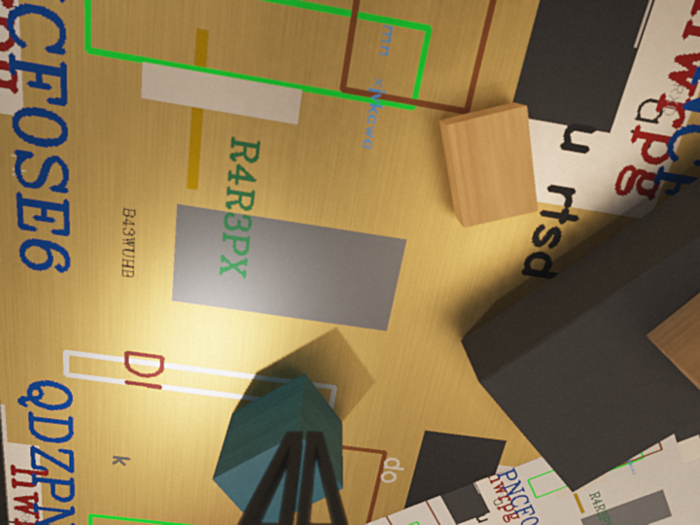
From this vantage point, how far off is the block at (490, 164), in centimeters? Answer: 20.1 cm
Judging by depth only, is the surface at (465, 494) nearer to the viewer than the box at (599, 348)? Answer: no
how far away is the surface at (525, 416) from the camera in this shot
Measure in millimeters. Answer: 220 mm
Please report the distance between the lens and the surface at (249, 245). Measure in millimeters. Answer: 228 mm
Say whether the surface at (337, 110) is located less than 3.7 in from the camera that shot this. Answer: no
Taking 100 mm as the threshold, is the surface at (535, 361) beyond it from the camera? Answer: yes
